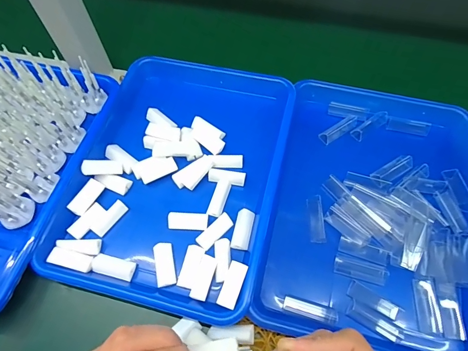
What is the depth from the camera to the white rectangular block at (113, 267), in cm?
36.7
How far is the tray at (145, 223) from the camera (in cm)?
41.5
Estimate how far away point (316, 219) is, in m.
0.385
